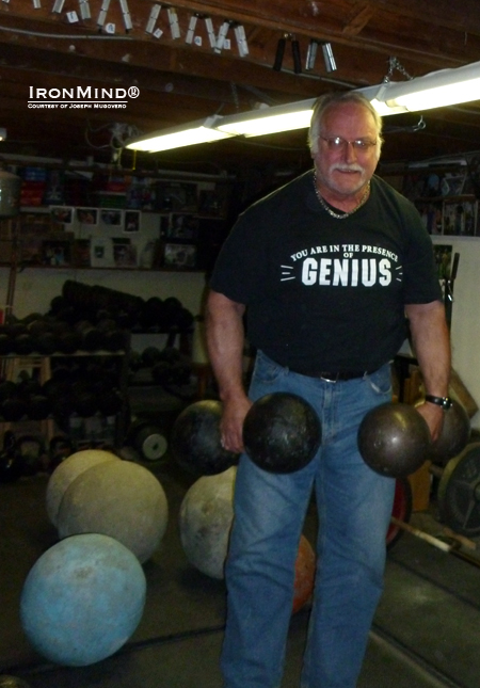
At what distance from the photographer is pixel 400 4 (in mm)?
2201

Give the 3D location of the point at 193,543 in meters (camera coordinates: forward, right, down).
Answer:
(3.26, -0.20, 0.85)

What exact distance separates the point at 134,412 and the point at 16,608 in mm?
3816

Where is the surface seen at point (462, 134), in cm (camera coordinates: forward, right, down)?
(443, 129, -121)

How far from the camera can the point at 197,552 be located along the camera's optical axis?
10.7 feet

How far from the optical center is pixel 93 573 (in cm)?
254

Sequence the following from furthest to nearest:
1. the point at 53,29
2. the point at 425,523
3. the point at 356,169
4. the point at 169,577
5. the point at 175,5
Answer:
the point at 425,523, the point at 169,577, the point at 53,29, the point at 175,5, the point at 356,169

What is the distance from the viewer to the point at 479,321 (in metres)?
4.69

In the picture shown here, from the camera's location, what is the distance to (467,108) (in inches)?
139

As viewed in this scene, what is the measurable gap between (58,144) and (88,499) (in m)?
3.59

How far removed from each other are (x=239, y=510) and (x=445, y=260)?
338 centimetres

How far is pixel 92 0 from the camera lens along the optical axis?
2451 millimetres

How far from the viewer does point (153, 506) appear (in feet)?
10.8

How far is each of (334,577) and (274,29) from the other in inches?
66.4

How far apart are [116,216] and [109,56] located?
4.46 metres

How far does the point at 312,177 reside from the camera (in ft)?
6.21

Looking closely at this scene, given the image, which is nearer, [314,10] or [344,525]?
[344,525]

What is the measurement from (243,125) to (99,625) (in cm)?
229

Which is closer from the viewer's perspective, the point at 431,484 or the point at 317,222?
the point at 317,222

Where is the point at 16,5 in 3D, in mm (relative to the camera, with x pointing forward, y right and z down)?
(2314, -678, -1025)

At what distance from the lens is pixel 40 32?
2666 millimetres

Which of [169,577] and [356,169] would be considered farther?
[169,577]

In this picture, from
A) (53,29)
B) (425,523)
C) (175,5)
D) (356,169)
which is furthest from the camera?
(425,523)
